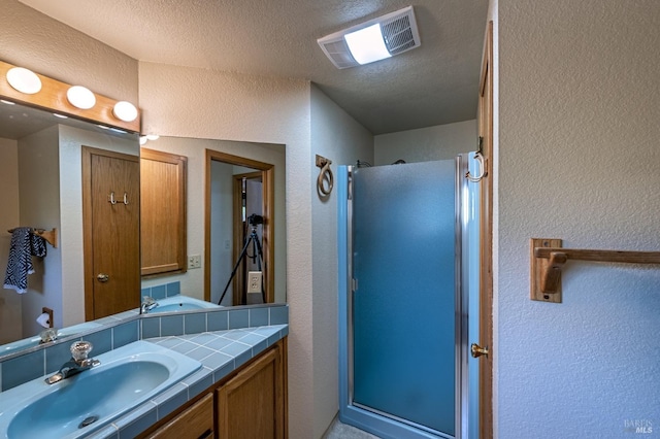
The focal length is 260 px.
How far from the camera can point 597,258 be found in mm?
594

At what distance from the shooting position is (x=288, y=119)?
1.54 metres

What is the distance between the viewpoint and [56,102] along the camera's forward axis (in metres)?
1.07

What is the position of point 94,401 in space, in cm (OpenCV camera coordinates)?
(-93, 72, 103)

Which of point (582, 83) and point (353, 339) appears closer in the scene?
point (582, 83)

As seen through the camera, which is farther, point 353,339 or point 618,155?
point 353,339

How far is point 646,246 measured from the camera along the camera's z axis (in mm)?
624

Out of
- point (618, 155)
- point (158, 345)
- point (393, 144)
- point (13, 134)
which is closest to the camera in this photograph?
point (618, 155)

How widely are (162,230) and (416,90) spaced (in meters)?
1.73

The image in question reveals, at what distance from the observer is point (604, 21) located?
64 cm

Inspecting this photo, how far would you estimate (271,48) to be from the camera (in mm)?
1256

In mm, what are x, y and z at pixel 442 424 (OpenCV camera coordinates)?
(720, 1306, 1668)

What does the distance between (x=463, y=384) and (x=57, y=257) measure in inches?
86.0

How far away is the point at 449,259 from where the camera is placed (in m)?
1.65

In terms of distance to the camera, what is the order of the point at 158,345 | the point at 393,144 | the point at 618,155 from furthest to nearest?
the point at 393,144
the point at 158,345
the point at 618,155

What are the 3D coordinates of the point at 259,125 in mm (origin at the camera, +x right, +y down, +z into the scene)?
(-410, -548, 1520)

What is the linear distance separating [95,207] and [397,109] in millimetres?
1946

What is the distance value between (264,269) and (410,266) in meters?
0.96

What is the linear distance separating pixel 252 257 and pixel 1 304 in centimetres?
96

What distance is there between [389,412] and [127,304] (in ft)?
5.85

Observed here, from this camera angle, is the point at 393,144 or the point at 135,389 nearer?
the point at 135,389

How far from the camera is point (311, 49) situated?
1.26m

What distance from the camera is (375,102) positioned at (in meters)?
1.85
